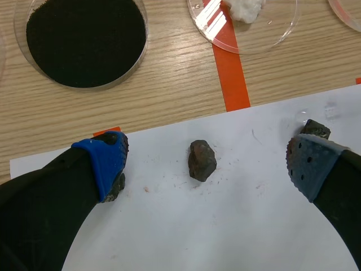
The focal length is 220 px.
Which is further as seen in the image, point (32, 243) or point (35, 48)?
point (35, 48)

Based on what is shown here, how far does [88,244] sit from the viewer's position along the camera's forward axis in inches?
6.28

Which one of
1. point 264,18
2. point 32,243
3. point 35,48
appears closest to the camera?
point 32,243

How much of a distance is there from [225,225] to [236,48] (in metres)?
0.139

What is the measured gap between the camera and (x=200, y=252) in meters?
0.169

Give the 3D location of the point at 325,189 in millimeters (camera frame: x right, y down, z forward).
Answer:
(58, 20, 89)

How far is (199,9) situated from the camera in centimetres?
17.0

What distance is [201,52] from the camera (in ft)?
0.559

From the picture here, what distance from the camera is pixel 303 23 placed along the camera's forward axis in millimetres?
181

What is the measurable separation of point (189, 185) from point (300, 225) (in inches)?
3.88

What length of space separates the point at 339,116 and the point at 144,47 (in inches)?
6.58

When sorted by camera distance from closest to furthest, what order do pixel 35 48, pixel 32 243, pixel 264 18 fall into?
1. pixel 32 243
2. pixel 35 48
3. pixel 264 18

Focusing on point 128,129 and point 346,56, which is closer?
point 128,129

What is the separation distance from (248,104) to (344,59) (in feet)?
0.306

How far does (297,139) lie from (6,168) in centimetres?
18.6

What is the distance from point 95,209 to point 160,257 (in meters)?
0.060

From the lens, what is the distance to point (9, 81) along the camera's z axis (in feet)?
0.505

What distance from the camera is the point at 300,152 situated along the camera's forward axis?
10.5 centimetres

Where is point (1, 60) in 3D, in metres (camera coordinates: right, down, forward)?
(-0.126, -0.056, 0.153)

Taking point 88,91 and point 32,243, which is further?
point 88,91

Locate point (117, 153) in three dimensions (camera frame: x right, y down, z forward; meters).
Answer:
(-0.033, 0.007, 0.112)

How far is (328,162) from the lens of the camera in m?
0.086

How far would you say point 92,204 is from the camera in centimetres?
9.5
